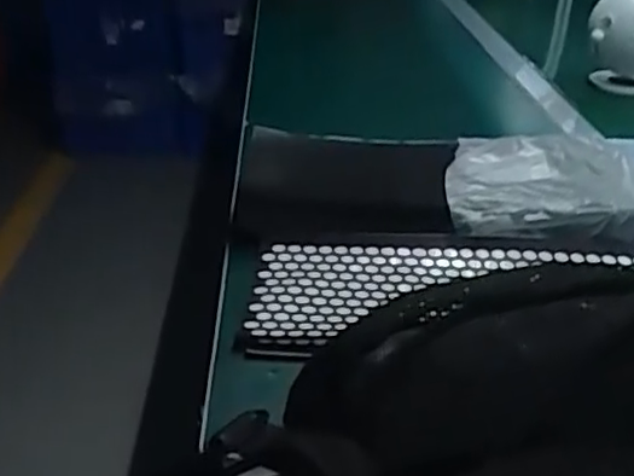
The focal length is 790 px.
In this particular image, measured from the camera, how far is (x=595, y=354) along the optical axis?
14.67 inches

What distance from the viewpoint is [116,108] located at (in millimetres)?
2798

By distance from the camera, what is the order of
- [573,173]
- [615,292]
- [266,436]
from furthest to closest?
[573,173], [615,292], [266,436]

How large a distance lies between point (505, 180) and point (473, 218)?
0.177 feet

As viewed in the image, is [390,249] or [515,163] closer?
[390,249]

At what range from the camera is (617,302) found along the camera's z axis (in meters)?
0.377

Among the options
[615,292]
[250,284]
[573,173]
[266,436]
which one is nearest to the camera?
[266,436]

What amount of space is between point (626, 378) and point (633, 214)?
236 mm

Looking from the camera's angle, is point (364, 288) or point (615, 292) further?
point (364, 288)

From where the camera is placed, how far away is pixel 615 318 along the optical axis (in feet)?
1.235

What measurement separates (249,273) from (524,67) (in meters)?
1.922

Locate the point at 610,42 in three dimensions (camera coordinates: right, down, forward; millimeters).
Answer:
(365, -242, 977)

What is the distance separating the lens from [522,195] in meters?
0.581

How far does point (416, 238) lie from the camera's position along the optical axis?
57.2cm

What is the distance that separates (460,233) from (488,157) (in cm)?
10.1

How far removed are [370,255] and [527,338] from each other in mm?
210

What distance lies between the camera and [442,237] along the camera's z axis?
0.573 metres

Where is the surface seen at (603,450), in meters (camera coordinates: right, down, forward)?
(0.135, 0.100, 0.366)

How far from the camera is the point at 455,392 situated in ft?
1.196

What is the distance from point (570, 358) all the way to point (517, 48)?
6.576 ft

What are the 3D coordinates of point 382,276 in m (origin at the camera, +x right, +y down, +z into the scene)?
(0.046, 0.027, 0.556)

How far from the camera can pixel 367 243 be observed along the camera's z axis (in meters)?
0.580

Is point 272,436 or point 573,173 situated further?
point 573,173
